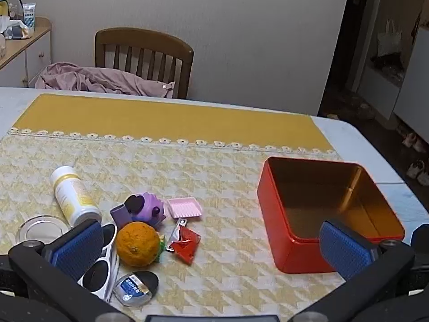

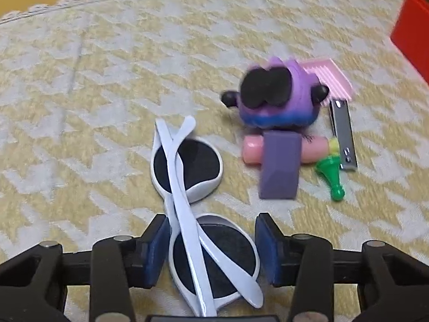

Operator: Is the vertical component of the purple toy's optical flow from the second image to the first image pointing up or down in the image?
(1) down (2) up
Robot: (1)
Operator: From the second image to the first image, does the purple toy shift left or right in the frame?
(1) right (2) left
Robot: (2)
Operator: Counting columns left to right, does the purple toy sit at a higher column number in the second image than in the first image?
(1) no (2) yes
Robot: (2)
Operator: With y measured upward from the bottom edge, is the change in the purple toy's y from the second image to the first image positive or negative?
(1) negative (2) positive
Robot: (1)
